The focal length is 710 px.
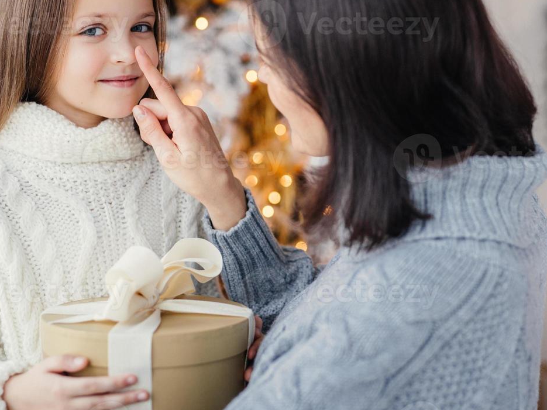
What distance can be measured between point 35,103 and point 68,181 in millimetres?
157

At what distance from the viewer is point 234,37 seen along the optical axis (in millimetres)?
2401

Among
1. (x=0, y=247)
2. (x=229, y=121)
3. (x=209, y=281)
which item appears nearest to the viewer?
(x=0, y=247)

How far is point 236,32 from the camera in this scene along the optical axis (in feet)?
7.87

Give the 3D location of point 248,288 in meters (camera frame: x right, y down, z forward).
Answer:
(-0.05, 0.15, 1.31)

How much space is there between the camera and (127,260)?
3.09ft

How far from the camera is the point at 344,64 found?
2.89ft

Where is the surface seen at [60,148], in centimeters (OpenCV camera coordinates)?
(-37, -10, 125)

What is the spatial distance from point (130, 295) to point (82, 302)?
16 cm

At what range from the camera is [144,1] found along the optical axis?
4.19 feet

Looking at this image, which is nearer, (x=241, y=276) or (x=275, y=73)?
(x=275, y=73)

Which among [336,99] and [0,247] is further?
[0,247]

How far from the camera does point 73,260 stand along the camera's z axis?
1230 millimetres

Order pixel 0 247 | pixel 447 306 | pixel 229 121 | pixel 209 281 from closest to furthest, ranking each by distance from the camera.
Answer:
pixel 447 306 → pixel 0 247 → pixel 209 281 → pixel 229 121

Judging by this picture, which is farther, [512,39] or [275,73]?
[512,39]

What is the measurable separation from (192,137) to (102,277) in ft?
0.94

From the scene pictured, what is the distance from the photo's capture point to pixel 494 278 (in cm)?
83

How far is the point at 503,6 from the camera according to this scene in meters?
2.83

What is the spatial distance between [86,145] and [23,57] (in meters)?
0.20

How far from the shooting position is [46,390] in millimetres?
942

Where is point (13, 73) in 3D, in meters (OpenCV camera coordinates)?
(-0.47, -0.24, 1.31)

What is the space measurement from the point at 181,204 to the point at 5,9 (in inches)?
19.0

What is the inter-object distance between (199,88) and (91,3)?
1222mm
